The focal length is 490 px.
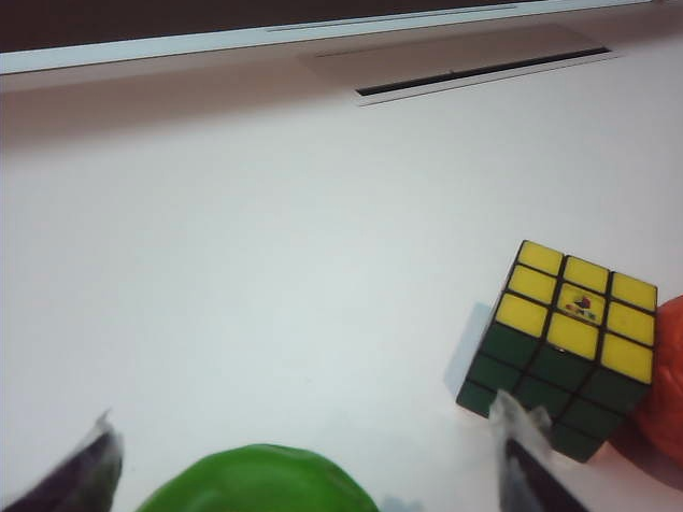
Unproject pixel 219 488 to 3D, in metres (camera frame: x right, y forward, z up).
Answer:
(-0.029, 0.118, -0.056)

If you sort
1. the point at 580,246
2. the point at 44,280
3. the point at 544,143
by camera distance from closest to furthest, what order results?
the point at 44,280 < the point at 580,246 < the point at 544,143

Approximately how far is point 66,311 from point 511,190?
28.8 centimetres

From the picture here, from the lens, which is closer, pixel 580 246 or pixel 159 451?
pixel 159 451

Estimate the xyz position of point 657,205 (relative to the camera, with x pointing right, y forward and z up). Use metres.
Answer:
(0.229, 0.352, 0.036)

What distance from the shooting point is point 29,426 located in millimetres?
196

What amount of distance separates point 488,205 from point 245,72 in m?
0.265

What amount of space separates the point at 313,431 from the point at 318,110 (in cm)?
28.9

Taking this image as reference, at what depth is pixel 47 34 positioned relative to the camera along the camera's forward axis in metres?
0.398

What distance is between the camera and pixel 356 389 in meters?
0.220

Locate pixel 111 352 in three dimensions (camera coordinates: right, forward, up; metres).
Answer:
(-0.104, 0.224, -0.044)

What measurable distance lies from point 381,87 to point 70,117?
261mm

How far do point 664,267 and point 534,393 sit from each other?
0.567 ft

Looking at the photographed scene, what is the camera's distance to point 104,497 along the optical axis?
0.083 m

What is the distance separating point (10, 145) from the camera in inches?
13.29

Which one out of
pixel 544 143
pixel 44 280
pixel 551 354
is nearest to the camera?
pixel 551 354

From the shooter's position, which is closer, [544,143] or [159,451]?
[159,451]

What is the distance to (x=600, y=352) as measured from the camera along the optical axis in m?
0.172

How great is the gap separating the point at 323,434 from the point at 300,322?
0.060 m

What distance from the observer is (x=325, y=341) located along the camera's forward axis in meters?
0.238

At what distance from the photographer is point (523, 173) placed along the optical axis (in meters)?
0.369

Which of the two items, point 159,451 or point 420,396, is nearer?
point 159,451

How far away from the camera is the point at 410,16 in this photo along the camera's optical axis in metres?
0.576
